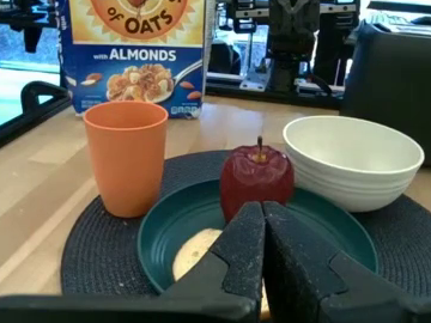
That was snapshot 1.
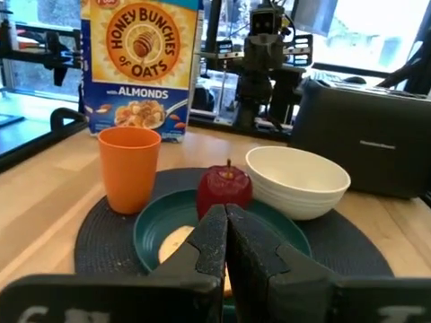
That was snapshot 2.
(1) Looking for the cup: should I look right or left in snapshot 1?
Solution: left
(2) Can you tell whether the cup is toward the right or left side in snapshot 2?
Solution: left
